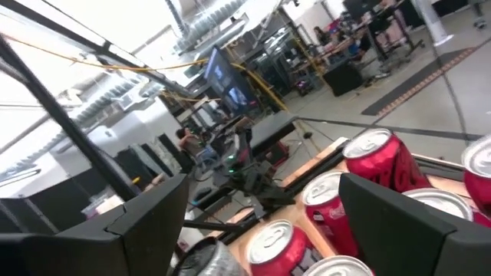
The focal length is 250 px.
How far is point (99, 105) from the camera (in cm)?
481.4
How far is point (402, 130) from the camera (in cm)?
256.4
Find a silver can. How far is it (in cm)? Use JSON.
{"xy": [443, 200], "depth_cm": 15.9}
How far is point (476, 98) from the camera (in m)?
2.257
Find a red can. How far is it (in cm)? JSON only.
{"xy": [324, 209], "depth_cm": 23.6}
